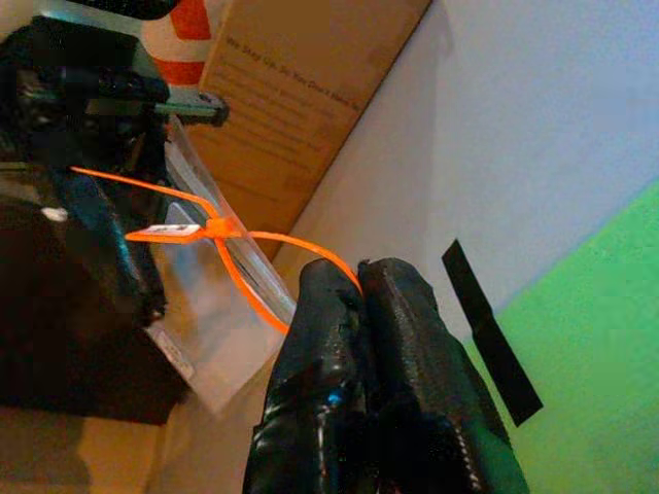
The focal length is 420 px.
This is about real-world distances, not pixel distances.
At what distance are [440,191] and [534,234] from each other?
0.101 metres

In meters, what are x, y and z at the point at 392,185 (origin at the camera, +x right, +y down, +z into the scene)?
(0.060, -0.052, 0.384)

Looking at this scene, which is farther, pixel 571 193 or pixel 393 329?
pixel 571 193

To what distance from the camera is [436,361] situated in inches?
2.45

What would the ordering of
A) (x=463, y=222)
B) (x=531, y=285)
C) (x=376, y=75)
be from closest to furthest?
(x=531, y=285)
(x=463, y=222)
(x=376, y=75)

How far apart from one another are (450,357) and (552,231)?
18.5 centimetres

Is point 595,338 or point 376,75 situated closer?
point 595,338

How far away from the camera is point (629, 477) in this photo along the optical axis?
0.155 meters

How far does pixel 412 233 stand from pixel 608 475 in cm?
20.3

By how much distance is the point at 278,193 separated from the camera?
0.520 meters

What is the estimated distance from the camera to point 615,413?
16.5 centimetres

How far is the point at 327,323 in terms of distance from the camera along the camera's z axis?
6.7 cm

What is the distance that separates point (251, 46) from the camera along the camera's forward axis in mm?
416

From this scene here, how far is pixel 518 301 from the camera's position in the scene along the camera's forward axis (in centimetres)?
22.3

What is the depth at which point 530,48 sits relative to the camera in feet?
0.906

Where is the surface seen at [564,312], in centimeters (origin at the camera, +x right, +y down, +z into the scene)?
(11.4, 3.4, 19.7)

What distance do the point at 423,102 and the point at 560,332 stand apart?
0.834 feet
